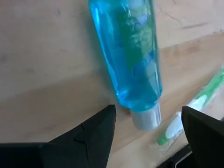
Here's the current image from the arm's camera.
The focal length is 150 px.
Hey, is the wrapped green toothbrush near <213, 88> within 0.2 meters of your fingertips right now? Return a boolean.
True
